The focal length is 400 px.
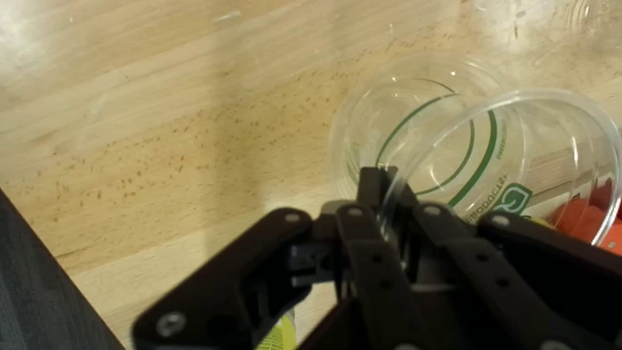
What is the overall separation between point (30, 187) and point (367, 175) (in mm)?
244

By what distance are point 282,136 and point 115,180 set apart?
12.0cm

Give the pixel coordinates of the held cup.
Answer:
(557, 157)

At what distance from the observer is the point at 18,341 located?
1284mm

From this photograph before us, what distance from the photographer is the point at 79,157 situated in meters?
0.271

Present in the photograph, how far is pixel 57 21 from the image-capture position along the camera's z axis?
0.794 feet

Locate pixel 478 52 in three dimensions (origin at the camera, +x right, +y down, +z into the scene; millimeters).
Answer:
(113, -83, 271)

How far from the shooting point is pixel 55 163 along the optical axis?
0.888 feet

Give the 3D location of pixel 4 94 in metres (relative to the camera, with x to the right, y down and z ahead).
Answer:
(-0.193, -0.050, 0.253)

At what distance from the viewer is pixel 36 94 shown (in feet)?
0.836

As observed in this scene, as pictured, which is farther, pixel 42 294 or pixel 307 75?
pixel 42 294

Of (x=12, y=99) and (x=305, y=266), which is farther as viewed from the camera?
(x=12, y=99)

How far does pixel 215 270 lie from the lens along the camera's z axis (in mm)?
98

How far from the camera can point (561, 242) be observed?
0.108 m

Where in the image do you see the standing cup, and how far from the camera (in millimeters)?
(395, 113), 280 millimeters

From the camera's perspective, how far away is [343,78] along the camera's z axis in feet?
0.883

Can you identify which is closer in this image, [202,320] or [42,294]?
[202,320]

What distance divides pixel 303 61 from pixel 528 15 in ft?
0.499

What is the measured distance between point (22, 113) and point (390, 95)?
241 mm
